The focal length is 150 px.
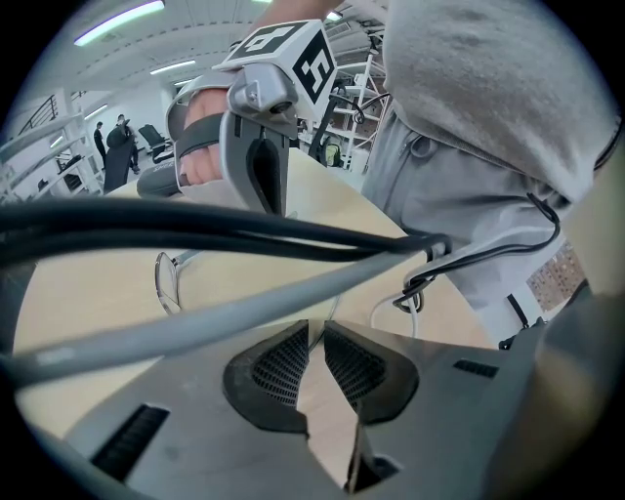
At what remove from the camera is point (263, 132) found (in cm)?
9.5

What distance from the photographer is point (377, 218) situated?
0.236m

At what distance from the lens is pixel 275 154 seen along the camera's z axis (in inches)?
4.83

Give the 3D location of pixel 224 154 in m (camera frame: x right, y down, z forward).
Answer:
(-0.053, -0.055, 0.069)

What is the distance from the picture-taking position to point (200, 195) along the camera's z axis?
92 mm

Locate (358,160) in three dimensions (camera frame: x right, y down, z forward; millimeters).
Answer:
(805, -1653, 2431)

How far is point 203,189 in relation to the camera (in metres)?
0.087

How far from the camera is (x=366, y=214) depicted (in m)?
0.238

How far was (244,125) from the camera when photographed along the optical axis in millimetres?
74

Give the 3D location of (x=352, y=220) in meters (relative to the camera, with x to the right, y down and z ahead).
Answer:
(0.057, -0.046, 0.223)

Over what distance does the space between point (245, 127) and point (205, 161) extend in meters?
0.045

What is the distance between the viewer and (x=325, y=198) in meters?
0.252

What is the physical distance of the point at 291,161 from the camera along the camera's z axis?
35.5 centimetres
